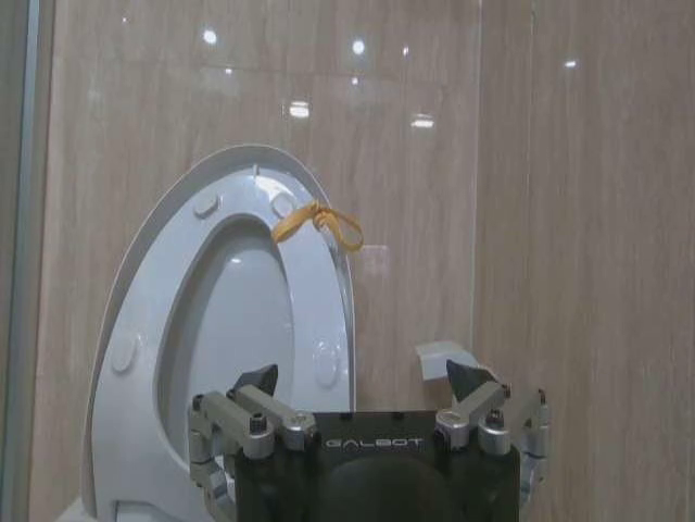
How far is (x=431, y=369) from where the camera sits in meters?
0.707

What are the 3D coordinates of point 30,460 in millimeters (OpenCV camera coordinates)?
(-724, 332, 791)

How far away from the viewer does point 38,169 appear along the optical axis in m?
0.842

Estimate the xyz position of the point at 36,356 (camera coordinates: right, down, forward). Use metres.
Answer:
(-0.734, 0.159, 0.814)

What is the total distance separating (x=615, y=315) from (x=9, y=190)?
1.163 meters

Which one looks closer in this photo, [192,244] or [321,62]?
[192,244]

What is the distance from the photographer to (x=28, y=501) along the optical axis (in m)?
0.782

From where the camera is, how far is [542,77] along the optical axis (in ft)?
1.908

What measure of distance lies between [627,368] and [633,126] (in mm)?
198

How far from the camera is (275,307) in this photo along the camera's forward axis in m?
0.593

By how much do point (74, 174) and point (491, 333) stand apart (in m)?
1.014

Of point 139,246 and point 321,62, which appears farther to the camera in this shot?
point 321,62

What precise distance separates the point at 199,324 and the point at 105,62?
2.119 feet

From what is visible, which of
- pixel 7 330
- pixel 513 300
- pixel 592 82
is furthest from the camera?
pixel 7 330

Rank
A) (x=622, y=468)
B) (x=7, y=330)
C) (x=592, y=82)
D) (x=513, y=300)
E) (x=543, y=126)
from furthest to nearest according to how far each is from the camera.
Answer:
(x=7, y=330) → (x=513, y=300) → (x=543, y=126) → (x=592, y=82) → (x=622, y=468)

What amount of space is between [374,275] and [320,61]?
0.422 m

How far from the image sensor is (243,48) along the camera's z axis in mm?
876

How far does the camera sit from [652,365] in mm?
341

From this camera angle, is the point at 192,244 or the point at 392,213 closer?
the point at 192,244

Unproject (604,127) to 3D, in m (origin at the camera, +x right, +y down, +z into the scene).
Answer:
(0.314, -0.127, 0.429)

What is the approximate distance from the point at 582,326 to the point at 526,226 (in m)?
0.196

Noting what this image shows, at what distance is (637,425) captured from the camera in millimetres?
353

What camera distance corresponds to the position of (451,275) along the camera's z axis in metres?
0.843
